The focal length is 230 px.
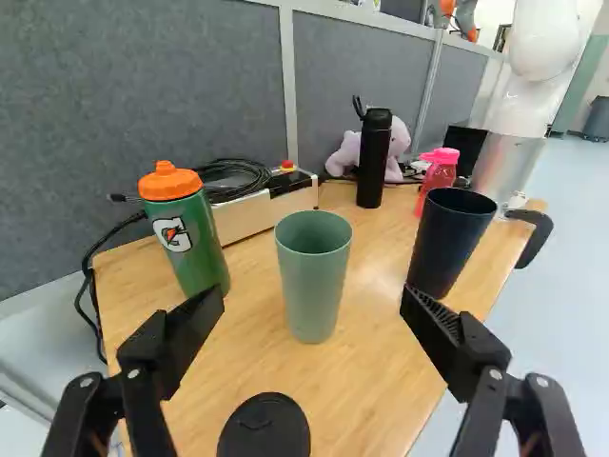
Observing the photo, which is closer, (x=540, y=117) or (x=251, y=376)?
(x=251, y=376)

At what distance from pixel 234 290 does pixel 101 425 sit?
295mm

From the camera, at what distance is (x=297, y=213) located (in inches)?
11.17

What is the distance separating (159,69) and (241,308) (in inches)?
19.35

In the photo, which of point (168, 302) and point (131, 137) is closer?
point (168, 302)

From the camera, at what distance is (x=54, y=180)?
40.9 cm

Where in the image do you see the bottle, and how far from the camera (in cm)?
(195,242), 30.0 cm

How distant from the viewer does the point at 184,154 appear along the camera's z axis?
532mm

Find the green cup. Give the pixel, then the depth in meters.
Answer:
(312, 276), 0.232 meters

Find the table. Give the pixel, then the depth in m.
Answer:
[352, 391], 0.266 m

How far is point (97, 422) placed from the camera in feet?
0.32

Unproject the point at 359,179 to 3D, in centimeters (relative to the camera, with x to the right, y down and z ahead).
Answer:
(12.7, -16.2, 62.9)

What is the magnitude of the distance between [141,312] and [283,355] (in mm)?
239

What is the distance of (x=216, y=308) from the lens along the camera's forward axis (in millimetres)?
168

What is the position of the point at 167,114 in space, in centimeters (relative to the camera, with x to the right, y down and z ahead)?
(-31.1, -26.4, 48.2)

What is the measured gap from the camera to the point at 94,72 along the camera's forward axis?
0.38 m

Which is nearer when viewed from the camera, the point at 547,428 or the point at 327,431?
the point at 547,428

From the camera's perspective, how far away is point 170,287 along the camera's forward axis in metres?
0.40

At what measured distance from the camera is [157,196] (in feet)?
0.84

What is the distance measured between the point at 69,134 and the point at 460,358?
637mm

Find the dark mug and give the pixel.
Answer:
(446, 242)
